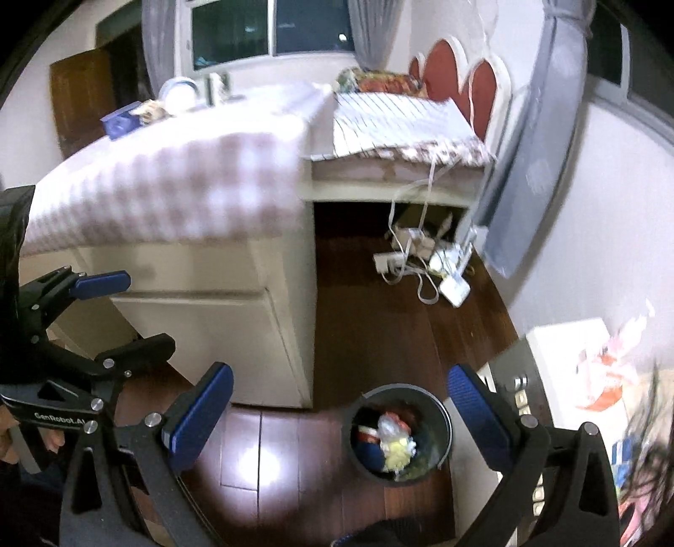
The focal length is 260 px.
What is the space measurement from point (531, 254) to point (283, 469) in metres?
1.072

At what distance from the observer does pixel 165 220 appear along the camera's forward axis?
18.7cm

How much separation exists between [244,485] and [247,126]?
0.825m

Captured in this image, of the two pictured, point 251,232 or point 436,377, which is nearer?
point 251,232

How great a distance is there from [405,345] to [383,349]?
8.0cm

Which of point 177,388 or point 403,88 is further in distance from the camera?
point 403,88

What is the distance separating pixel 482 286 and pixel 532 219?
539 millimetres

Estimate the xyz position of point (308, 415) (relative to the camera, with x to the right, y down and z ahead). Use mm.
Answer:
(-95, 381, 720)

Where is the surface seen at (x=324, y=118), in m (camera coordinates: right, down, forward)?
(-0.039, -0.443, 0.561)

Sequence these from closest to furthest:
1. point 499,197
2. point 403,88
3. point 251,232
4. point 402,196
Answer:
1. point 251,232
2. point 499,197
3. point 402,196
4. point 403,88

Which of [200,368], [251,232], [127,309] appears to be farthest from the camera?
[200,368]

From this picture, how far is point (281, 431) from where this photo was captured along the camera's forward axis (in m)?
0.681

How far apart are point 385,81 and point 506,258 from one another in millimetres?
1401

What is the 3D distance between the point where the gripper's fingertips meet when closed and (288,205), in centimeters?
12.0

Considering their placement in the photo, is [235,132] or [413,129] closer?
[235,132]

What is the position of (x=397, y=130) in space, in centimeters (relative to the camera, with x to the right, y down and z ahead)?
(26.1, -71.4, 97.2)

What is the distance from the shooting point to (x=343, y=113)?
4.026ft

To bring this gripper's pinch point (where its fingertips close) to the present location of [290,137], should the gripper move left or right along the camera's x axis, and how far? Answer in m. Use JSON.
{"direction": "left", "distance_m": 0.034}

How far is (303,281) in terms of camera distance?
1.827 ft

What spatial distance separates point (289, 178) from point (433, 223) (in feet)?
3.812

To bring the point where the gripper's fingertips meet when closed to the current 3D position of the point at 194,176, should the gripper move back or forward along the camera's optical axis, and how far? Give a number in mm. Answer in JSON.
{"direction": "forward", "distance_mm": 35}

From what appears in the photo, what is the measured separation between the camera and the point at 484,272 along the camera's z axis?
105.6 centimetres

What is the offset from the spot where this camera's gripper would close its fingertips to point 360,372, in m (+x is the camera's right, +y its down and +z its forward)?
(0.068, 0.233, 0.692)

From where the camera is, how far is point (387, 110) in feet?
4.088

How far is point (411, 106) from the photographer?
1.187 meters

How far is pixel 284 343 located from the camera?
39.1 centimetres

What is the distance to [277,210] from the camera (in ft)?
0.611
